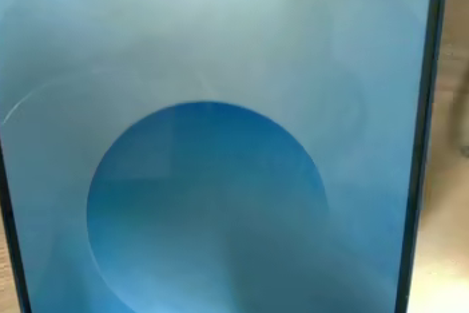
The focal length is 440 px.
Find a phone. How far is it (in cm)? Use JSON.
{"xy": [207, 100], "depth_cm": 7.2}
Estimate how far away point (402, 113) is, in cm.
7.2
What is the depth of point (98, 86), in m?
0.072
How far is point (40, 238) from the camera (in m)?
0.080
